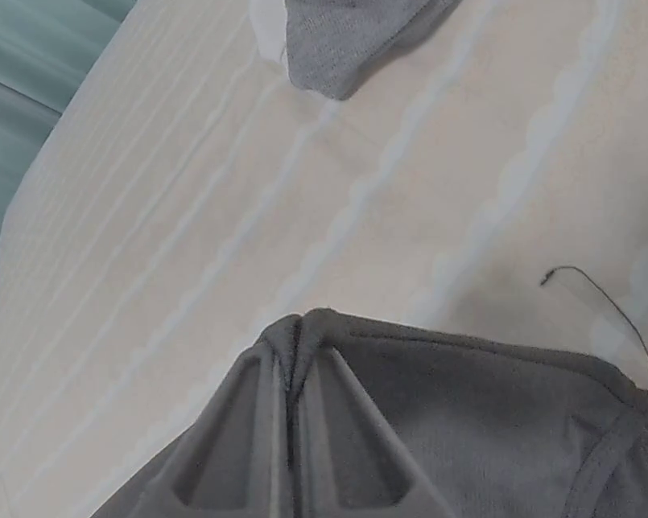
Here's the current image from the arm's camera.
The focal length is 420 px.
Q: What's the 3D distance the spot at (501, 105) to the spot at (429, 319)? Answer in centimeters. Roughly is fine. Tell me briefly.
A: The spot at (501, 105) and the spot at (429, 319) sit about 12 cm from each other.
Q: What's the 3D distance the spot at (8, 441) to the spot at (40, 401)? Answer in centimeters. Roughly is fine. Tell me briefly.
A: The spot at (8, 441) and the spot at (40, 401) sit about 15 cm from each other.
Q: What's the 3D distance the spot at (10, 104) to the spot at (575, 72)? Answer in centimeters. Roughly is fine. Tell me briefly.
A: The spot at (10, 104) and the spot at (575, 72) sit about 168 cm from each other.
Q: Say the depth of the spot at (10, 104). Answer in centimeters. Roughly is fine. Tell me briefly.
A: In camera coordinates, the spot at (10, 104) has a depth of 119 cm.
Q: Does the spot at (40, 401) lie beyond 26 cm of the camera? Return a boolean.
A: True
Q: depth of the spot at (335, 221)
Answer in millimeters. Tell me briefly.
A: The distance between the lens and the spot at (335, 221) is 270 mm.
